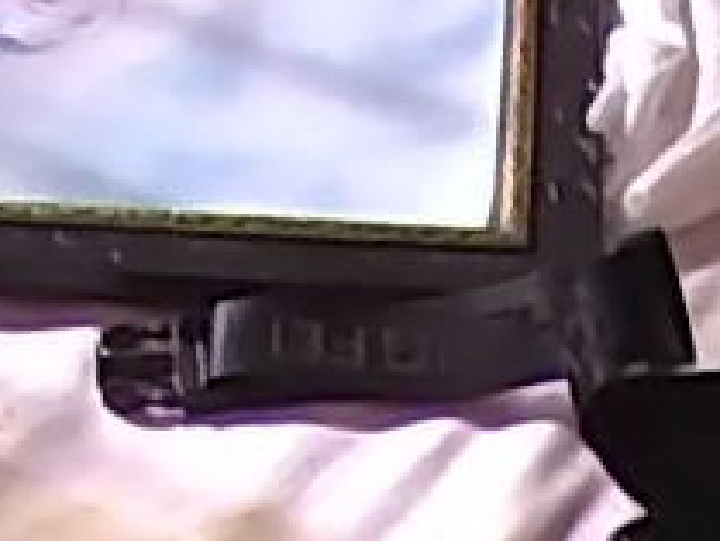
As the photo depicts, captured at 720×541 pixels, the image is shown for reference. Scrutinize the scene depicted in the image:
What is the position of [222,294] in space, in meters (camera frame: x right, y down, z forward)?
(-0.052, 0.009, 0.763)

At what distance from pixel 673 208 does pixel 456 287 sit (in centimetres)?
11.8

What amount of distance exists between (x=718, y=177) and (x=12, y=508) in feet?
1.091

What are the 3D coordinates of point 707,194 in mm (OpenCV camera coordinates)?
(138, -30, 841)

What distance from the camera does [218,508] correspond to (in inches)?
26.18

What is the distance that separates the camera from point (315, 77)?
89.0 centimetres

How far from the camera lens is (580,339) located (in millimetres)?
665

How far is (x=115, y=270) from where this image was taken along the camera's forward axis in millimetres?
768

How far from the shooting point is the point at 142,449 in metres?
0.699

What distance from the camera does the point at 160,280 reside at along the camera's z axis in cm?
76.5

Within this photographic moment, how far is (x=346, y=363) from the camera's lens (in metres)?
0.737

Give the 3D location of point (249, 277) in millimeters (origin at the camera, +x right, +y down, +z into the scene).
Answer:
(-41, 3, 763)

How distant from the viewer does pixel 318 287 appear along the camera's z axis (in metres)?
0.757

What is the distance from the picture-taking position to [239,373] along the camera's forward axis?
28.66 inches

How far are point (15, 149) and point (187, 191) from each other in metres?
0.076
